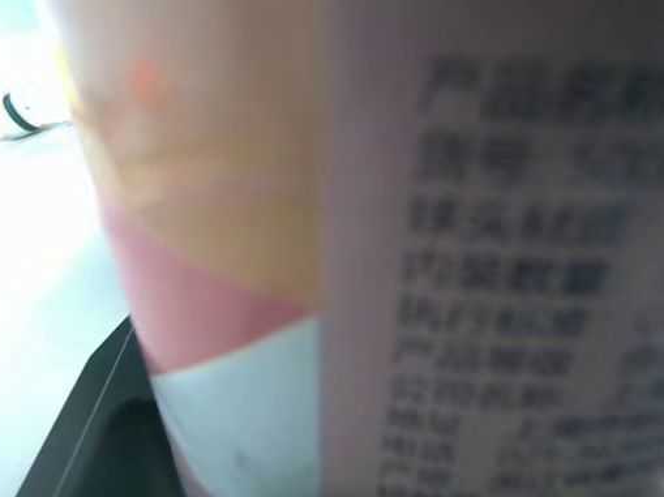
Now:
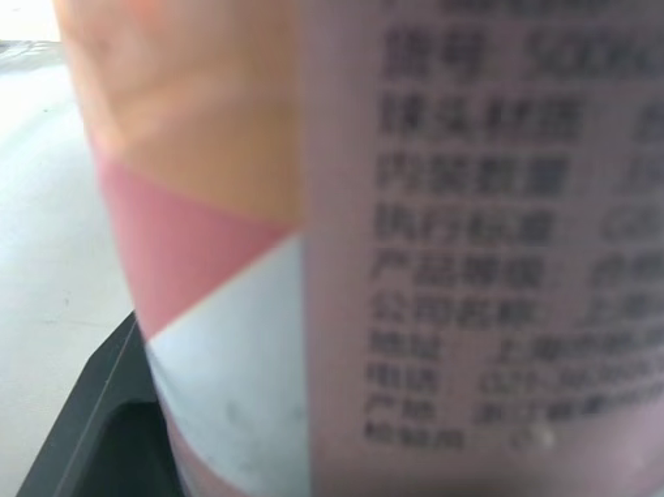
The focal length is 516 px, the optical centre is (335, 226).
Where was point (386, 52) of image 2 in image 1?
moved
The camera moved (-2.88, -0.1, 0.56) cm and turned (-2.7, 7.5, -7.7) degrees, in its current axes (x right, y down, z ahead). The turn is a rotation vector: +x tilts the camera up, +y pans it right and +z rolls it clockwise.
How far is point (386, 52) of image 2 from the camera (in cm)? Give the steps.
Same point in image 1: it moved, so can't triangulate
Estimated depth ≈ 4.1 cm
